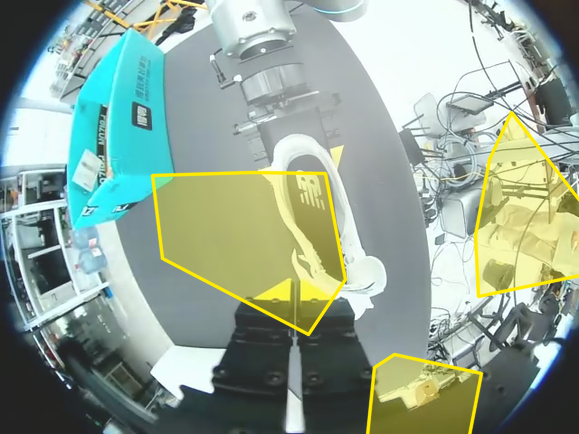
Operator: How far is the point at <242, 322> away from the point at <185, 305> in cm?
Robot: 39.1 centimeters
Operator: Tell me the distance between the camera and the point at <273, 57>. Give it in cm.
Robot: 27.4 centimeters
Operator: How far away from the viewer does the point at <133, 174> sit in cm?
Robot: 21.1 centimeters
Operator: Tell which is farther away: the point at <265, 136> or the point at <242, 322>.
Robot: The point at <265, 136>
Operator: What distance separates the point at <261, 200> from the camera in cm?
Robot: 30.6 centimeters
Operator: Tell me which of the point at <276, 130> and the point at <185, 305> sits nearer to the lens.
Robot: The point at <276, 130>
